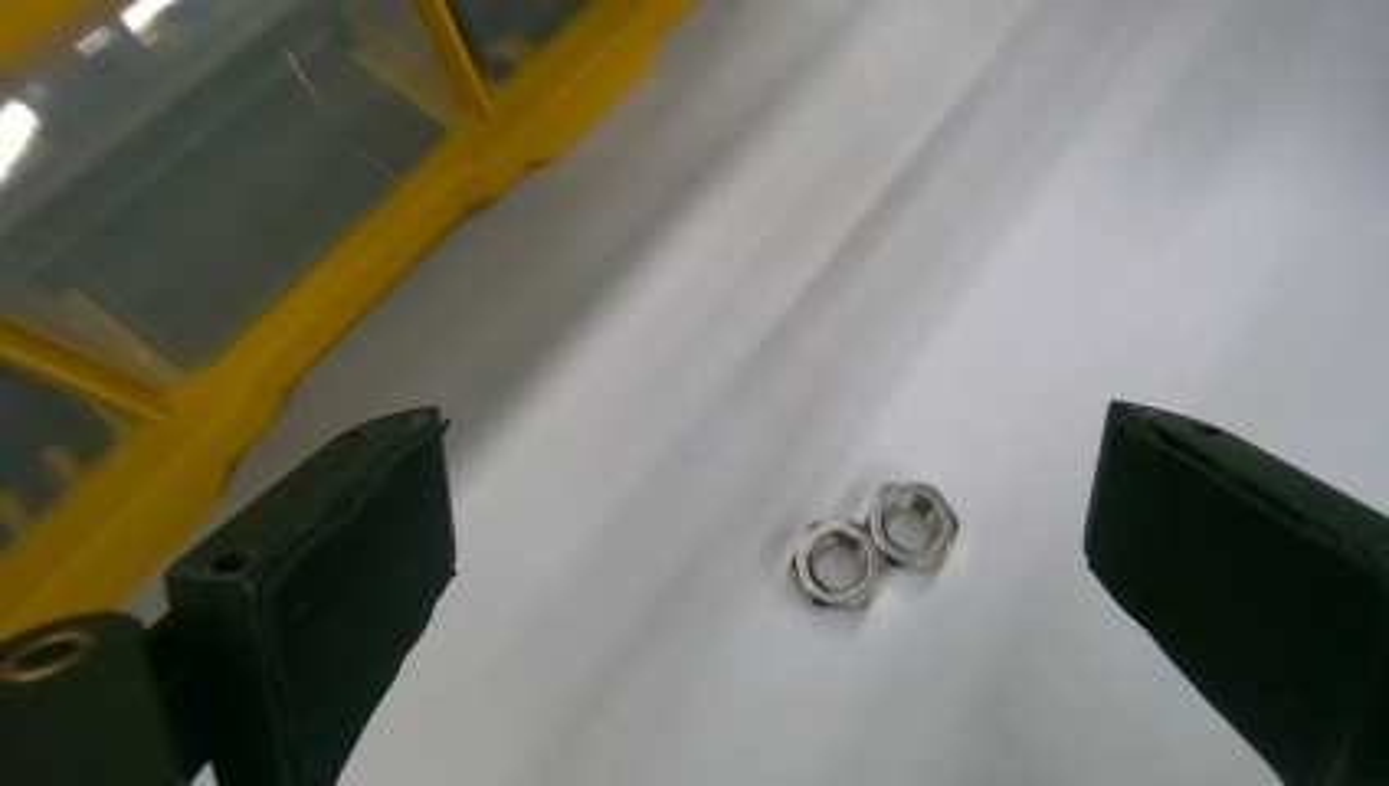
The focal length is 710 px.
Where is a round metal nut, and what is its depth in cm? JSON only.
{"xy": [905, 499], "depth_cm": 18.3}
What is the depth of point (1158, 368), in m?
0.20
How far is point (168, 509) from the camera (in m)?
0.18
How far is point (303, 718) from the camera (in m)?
0.06
